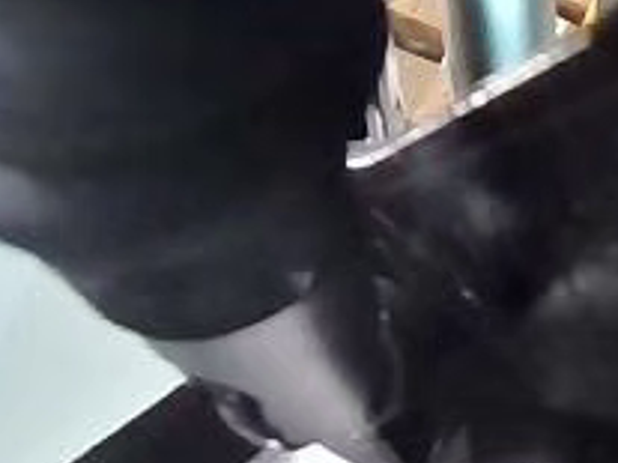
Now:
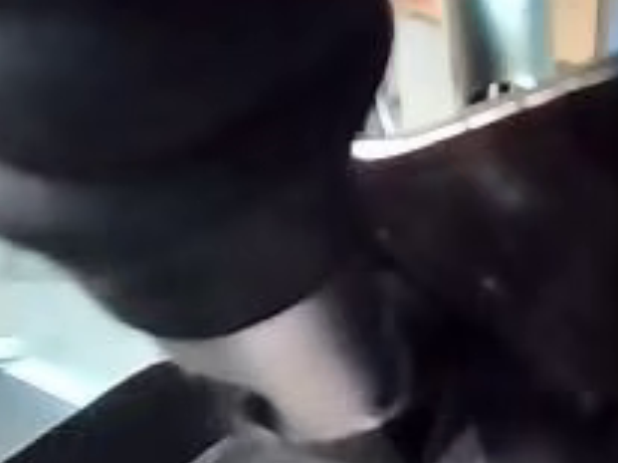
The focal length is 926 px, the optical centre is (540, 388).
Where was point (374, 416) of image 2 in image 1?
on the gripper
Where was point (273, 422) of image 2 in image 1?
on the gripper
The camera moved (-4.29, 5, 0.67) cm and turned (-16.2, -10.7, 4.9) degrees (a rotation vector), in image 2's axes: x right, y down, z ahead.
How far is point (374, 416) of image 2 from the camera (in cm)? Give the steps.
Same point in image 1: it moves with the camera, so can't triangulate
Depth by eye ~ 10.7 cm
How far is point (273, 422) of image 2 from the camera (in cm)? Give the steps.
Same point in image 1: it moves with the camera, so can't triangulate
Depth by eye ~ 10.8 cm
